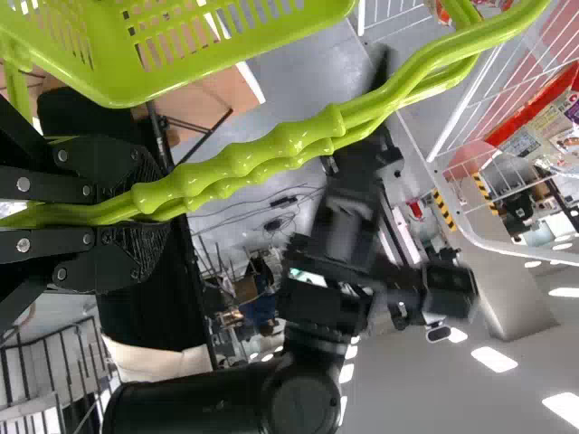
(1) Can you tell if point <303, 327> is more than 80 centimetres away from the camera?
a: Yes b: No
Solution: b
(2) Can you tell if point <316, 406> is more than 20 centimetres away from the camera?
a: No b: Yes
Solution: b
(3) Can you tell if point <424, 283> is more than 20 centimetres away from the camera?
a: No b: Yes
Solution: b
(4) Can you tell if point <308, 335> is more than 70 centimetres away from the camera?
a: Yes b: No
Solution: b
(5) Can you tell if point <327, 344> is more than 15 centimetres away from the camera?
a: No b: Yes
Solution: b
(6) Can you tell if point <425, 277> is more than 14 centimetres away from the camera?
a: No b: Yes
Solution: b
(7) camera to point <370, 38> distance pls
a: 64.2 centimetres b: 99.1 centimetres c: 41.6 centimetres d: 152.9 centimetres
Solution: a
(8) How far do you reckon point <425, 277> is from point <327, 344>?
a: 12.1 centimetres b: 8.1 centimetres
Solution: a
